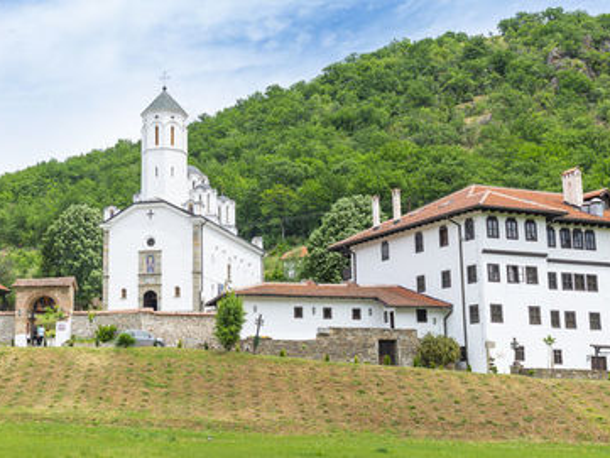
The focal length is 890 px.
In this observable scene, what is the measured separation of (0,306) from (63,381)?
25.2 m

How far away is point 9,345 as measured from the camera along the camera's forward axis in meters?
37.1

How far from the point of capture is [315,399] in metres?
28.6

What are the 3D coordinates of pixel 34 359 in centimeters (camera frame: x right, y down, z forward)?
(-994, 481, 3158)

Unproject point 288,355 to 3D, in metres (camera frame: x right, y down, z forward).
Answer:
(-0.77, 5.27, 37.13)

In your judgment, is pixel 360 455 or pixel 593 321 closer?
pixel 360 455

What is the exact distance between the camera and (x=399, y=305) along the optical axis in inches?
1563

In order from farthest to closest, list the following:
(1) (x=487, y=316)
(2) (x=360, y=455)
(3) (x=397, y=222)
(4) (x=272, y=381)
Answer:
(3) (x=397, y=222)
(1) (x=487, y=316)
(4) (x=272, y=381)
(2) (x=360, y=455)

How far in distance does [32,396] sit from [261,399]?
7348 millimetres

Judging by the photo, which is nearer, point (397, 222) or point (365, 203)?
point (397, 222)

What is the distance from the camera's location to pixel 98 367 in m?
30.9

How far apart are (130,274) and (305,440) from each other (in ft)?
88.9

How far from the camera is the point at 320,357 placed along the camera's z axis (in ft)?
123

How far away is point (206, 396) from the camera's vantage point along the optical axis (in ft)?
92.9

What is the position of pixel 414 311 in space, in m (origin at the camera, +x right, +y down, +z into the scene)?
(4.76, 3.69, 40.70)

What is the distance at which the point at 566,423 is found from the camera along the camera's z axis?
2799cm

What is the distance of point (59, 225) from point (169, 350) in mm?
34258

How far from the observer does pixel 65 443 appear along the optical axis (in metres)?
19.9

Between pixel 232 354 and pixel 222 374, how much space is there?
2929 mm

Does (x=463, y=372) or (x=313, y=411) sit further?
(x=463, y=372)

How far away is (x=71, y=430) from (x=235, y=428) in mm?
4631

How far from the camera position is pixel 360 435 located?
24855 mm

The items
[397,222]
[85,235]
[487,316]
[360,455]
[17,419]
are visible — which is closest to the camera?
[360,455]
